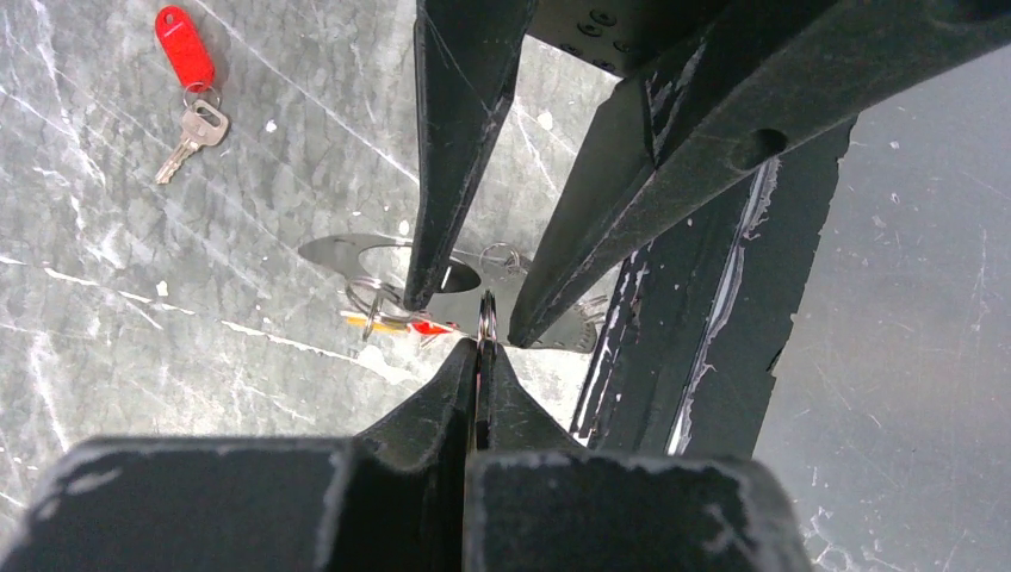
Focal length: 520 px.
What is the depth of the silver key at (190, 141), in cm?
29.6
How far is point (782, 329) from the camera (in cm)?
32.8
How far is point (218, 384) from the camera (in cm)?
29.9
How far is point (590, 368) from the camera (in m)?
0.321
